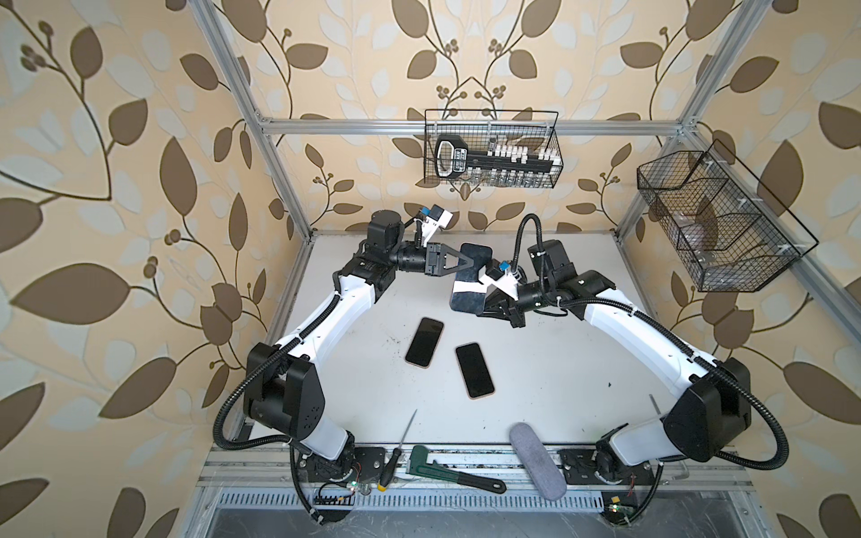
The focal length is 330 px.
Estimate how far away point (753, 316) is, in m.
0.735
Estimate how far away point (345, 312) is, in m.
0.521
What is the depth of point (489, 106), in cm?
90.5
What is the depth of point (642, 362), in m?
0.499
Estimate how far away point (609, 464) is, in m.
0.648
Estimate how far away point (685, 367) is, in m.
0.440
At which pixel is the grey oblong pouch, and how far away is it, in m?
(522, 436), 0.765 m
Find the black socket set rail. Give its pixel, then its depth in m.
(454, 158), 0.852 m
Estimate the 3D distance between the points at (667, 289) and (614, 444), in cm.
59.3
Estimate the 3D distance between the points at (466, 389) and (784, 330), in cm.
68.7
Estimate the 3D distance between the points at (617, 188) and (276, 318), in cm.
119.8
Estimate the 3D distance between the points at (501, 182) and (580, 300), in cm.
45.6
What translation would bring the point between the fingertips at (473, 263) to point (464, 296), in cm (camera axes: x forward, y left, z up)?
0.3, 1.9, -6.9
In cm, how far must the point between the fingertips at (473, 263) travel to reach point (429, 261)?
10.1
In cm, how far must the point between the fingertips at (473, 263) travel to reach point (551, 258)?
15.6
